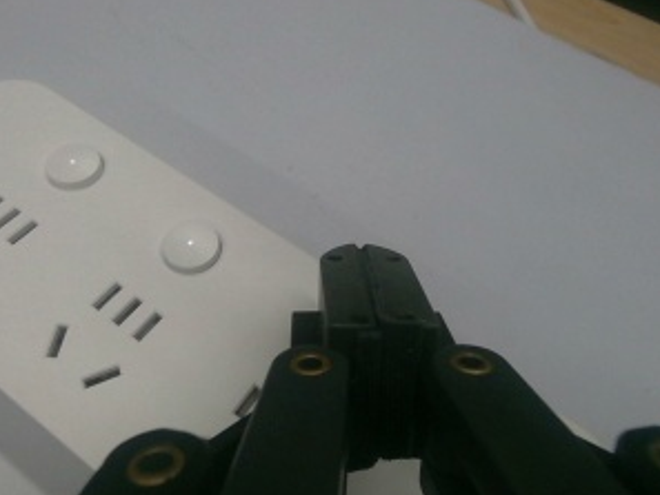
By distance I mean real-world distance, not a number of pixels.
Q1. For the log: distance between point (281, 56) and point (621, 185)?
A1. ~0.153 metres

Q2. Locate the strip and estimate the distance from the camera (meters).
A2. (38, 289), 0.110 metres

